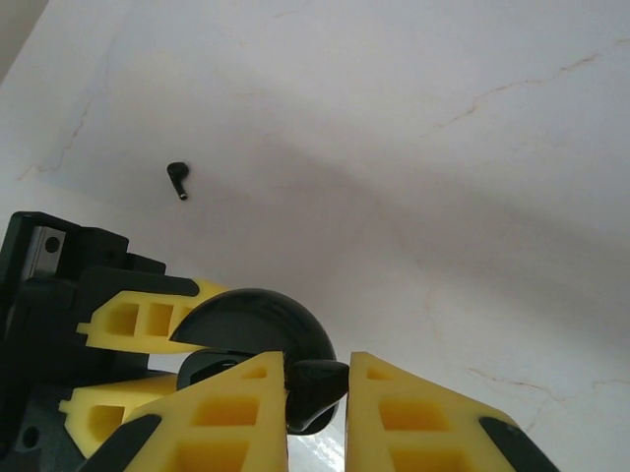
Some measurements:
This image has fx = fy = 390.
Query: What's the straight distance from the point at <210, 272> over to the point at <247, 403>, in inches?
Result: 8.8 in
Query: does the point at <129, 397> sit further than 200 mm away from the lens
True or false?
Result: False
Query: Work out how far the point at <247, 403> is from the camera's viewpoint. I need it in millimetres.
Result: 70 mm
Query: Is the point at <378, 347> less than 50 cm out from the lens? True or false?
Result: True
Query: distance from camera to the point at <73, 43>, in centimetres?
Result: 44.1 cm
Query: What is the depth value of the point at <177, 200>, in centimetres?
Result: 31.6 cm
